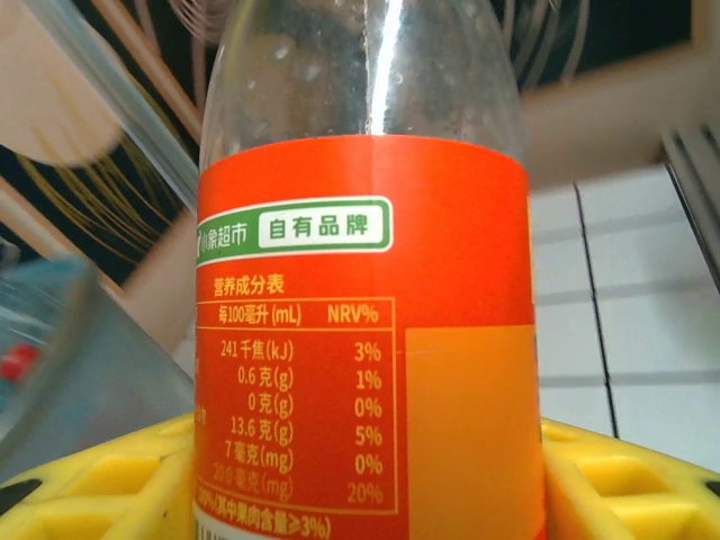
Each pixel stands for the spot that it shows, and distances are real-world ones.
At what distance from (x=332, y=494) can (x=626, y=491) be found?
0.051 m

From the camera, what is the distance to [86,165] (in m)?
0.664

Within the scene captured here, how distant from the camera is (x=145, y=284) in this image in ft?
2.375

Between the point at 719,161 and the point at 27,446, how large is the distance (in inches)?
26.22

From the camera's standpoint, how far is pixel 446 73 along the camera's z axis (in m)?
0.067

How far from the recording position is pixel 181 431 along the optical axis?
0.081 metres

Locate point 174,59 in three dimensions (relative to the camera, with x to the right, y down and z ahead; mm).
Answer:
(-275, -321, 664)

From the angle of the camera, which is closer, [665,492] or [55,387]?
[665,492]

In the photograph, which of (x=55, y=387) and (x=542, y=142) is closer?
(x=55, y=387)

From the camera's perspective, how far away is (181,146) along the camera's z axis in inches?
30.45

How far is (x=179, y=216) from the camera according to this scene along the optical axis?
31.67 inches

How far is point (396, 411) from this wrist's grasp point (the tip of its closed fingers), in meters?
0.042

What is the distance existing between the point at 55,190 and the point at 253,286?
70.5cm

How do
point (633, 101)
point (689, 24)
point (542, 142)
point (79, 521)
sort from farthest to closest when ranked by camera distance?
1. point (542, 142)
2. point (633, 101)
3. point (689, 24)
4. point (79, 521)

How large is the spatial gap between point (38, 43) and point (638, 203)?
2.712ft

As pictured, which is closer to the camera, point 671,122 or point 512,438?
point 512,438

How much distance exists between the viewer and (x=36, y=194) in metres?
0.598

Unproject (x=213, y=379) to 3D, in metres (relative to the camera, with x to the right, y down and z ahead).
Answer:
(-0.021, 0.016, 0.064)

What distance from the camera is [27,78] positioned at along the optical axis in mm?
610

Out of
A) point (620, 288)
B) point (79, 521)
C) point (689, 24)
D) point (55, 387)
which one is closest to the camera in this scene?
point (79, 521)

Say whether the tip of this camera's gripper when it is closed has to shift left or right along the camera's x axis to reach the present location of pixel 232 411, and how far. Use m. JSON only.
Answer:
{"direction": "left", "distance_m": 0.019}

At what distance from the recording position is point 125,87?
2.308ft

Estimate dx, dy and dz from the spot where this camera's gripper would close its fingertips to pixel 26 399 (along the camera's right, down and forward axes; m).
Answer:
(-0.153, 0.024, 0.107)

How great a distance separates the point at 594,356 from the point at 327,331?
1.351 feet

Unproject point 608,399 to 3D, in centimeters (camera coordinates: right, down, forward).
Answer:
(20.8, 10.6, 36.7)

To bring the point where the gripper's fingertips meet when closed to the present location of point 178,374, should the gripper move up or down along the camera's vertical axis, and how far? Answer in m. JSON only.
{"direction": "down", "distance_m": 0.041}

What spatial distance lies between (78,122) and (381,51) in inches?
29.88
